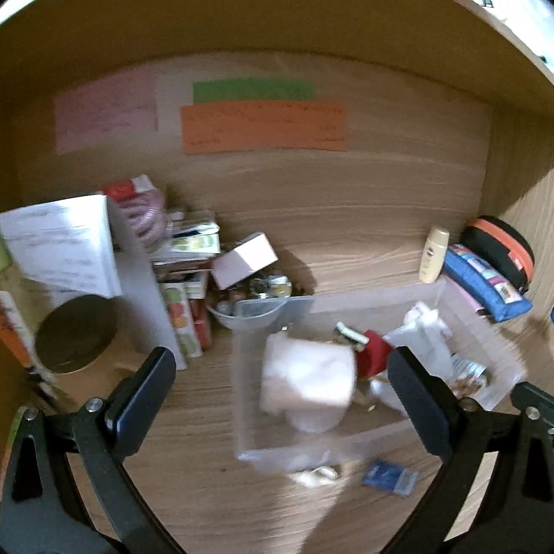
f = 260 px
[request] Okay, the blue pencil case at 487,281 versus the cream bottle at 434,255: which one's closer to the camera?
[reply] blue pencil case
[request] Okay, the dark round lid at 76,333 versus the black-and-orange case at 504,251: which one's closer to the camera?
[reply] dark round lid
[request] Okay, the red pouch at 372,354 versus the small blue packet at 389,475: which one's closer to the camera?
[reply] small blue packet
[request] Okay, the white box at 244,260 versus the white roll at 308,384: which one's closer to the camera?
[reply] white roll
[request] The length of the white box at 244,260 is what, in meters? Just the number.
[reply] 0.073
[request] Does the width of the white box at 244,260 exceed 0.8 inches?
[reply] Yes
